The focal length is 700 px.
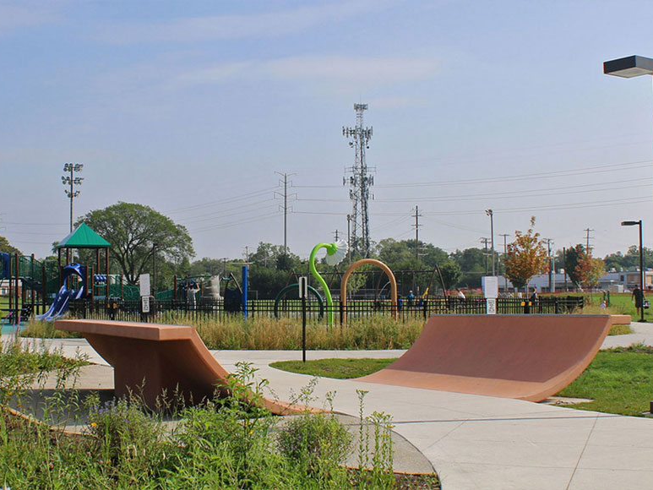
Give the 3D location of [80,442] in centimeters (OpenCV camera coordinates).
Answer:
(-177, 142, 506)

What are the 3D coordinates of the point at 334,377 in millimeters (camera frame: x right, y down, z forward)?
(137, 2127, 11234)

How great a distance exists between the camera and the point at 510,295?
63.3m

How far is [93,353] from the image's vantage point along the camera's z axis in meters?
15.9

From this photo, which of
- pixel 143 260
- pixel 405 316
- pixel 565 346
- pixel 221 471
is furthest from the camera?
pixel 143 260

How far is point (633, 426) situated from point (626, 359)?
23.3 feet

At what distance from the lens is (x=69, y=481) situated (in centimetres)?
401

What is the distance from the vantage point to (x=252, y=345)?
1733 cm

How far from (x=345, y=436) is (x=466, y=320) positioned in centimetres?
628

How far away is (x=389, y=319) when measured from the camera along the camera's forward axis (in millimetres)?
18421

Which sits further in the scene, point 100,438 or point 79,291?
point 79,291

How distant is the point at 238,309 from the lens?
68.9 feet

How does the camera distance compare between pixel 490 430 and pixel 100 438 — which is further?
pixel 490 430

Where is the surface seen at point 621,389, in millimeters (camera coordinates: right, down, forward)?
(4031, 1970, 9466)

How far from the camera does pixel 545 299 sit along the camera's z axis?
86.1 ft

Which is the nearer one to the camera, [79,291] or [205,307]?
[205,307]

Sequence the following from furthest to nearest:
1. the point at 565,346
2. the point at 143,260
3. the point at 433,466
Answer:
the point at 143,260 → the point at 565,346 → the point at 433,466

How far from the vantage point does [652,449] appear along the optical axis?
573 centimetres

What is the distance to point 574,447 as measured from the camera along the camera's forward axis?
19.3ft

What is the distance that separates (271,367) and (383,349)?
16.3 ft

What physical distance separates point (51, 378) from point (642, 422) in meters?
8.09

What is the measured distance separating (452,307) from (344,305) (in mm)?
4274

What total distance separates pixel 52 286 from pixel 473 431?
33052 millimetres
